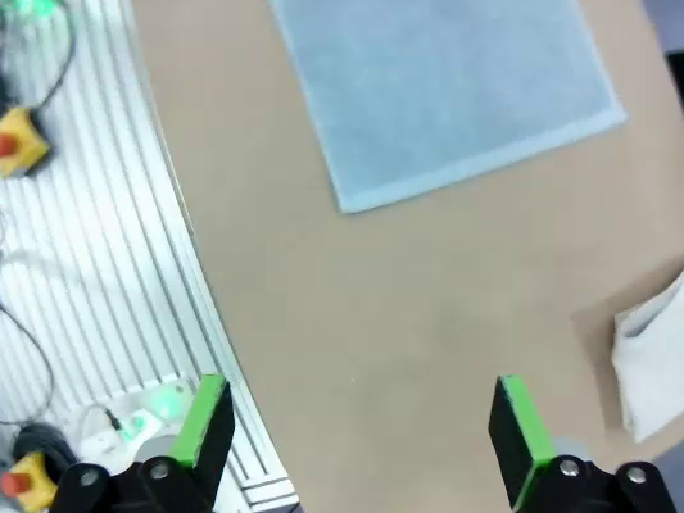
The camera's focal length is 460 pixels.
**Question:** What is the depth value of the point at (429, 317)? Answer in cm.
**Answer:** 46.2 cm

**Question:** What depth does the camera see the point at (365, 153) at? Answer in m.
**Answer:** 0.447 m

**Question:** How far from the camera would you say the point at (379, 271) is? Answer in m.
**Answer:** 0.457 m

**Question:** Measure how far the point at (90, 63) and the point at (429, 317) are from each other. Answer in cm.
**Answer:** 57.7 cm

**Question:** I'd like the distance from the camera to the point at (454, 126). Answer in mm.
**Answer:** 446 mm

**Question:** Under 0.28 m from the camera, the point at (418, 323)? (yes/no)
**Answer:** no

